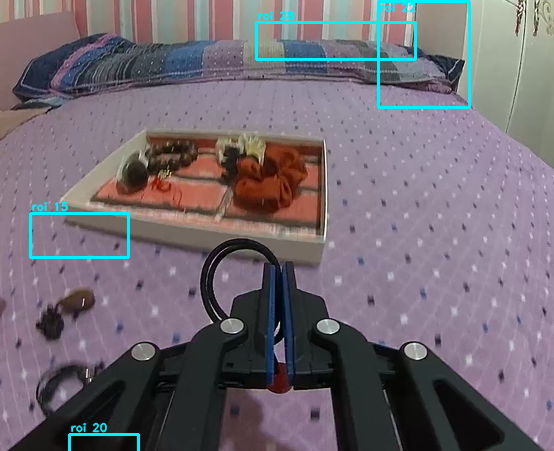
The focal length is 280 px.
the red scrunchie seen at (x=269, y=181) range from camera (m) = 0.329
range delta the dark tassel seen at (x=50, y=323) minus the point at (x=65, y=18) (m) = -0.926
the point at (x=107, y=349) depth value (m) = 0.184
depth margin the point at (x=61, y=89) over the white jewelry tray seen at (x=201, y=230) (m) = 0.687
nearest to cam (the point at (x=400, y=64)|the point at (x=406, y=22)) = point at (x=400, y=64)
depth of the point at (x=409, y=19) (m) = 1.264
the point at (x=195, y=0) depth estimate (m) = 1.247
